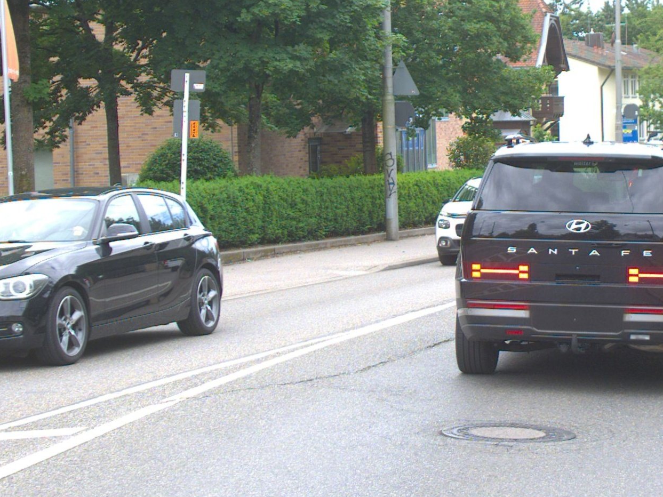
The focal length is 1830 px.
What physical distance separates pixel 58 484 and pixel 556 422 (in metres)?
3.51

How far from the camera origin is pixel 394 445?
1031cm

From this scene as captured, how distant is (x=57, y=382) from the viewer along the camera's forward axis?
13.5m

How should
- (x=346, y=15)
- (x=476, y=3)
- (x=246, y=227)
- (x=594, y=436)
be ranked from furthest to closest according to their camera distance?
(x=476, y=3), (x=346, y=15), (x=246, y=227), (x=594, y=436)

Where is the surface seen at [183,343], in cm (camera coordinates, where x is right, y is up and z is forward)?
(-133, -85, 1638)

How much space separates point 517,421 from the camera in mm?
11228

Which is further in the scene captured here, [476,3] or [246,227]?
[476,3]

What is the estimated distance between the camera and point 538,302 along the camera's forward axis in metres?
12.1

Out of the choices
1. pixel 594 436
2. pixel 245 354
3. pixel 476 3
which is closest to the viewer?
pixel 594 436

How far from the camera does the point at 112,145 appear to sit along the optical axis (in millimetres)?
53172

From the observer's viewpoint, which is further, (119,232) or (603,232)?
(119,232)

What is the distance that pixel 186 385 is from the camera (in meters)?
12.8

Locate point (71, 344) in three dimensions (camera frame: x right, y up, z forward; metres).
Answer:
(-2.06, -0.76, 14.49)

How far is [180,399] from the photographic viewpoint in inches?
475

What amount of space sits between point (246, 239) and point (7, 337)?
1729 centimetres

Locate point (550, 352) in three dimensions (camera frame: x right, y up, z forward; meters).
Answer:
(1.54, -0.73, 12.83)

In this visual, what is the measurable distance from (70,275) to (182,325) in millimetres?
1924

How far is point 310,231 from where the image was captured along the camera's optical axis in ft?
116

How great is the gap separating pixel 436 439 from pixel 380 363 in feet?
12.4

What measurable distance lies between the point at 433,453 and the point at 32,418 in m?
2.70

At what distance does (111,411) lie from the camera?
11.5 meters

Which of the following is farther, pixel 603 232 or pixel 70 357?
pixel 70 357

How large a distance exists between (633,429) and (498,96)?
1578 inches
